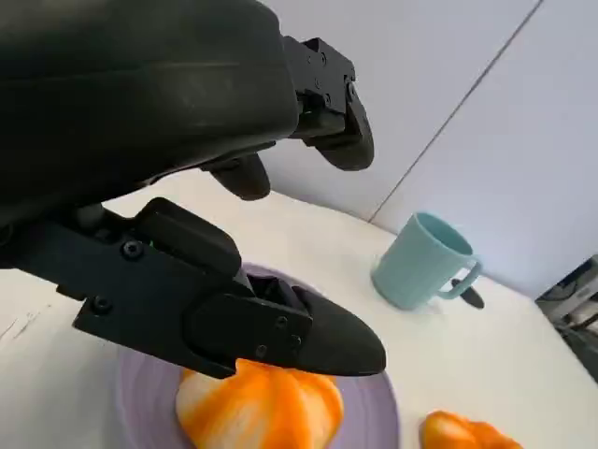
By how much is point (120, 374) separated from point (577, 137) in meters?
0.561

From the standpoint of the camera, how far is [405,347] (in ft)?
1.227

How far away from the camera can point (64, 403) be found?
0.648 ft

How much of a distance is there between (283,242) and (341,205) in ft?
0.528

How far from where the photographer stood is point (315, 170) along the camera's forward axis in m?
0.506

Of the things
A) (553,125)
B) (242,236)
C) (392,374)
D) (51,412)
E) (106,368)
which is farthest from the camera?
(553,125)

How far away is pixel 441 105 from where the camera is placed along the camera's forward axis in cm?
44.9

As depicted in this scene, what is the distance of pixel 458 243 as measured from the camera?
41.1 cm

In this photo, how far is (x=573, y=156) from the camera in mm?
485

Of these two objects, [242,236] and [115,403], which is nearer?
[115,403]

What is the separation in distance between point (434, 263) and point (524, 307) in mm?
325

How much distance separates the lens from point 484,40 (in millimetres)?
401

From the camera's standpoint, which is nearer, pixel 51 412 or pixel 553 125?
pixel 51 412

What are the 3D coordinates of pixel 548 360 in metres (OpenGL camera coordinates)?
(0.330, -0.183, -0.493)

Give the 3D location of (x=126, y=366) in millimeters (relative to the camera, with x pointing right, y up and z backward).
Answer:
(-99, -78, -203)

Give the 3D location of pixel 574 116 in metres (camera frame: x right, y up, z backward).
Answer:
(0.334, 0.136, -0.450)

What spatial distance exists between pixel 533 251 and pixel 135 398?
0.613 metres

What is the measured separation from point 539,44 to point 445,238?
0.780ft

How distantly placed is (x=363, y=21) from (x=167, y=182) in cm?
27.1

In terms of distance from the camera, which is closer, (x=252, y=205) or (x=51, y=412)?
(x=51, y=412)

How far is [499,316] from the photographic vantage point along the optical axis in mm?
527

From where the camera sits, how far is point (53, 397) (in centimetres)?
19.8

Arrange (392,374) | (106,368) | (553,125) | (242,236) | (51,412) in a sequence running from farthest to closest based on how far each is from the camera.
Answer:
(553,125)
(242,236)
(392,374)
(106,368)
(51,412)
